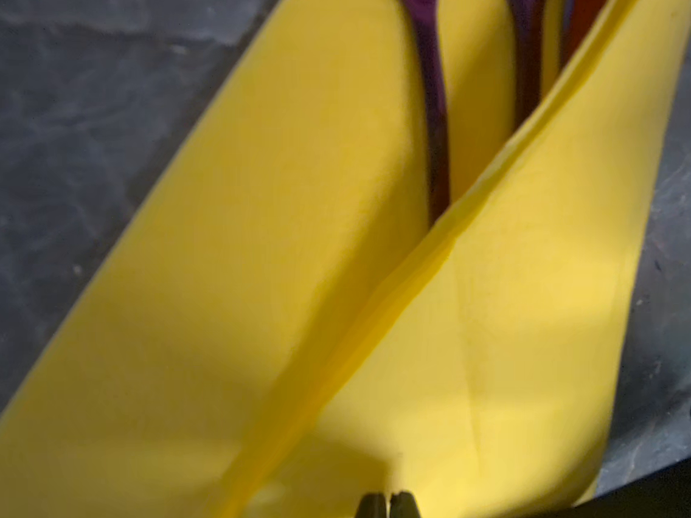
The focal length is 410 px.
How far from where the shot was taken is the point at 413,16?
68 millimetres

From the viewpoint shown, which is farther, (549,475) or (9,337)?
(549,475)

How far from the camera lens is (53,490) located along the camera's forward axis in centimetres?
7.5

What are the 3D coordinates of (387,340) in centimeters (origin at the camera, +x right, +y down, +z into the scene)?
(0.9, 1.6, 8.2)

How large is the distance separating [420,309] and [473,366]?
0.070ft

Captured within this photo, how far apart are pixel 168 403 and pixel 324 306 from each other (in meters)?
0.033

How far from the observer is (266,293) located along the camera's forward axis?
75mm

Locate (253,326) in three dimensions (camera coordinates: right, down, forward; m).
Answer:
(-0.016, 0.012, 0.077)

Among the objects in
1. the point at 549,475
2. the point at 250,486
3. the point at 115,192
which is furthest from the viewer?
the point at 549,475

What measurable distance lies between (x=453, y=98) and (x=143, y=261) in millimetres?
59

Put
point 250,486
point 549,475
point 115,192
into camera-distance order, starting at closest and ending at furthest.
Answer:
point 115,192 < point 250,486 < point 549,475

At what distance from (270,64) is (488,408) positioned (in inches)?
3.28

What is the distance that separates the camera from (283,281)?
76 millimetres

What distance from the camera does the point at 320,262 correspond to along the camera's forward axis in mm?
77

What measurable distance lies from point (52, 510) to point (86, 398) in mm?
22

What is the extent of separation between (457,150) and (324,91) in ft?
0.088

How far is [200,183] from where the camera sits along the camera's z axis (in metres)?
0.067

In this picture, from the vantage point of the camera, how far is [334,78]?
6.8 centimetres

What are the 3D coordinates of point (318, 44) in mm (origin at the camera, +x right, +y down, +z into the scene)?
(-4, -31, 66)

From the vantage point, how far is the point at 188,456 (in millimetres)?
81

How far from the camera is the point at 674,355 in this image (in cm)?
13.7

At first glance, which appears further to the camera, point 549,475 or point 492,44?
point 549,475
